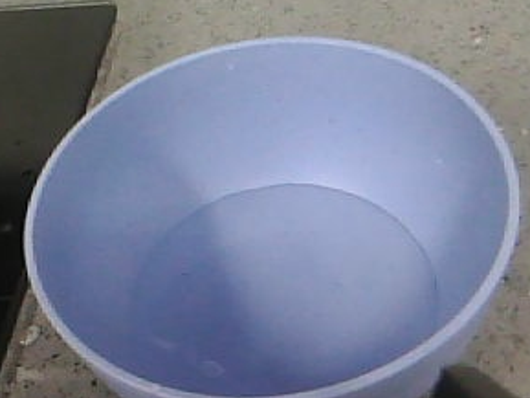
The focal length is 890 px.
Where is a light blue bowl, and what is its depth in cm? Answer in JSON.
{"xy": [270, 235], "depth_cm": 33.3}
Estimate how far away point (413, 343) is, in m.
0.291
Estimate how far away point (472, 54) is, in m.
0.400
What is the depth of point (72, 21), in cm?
47.0
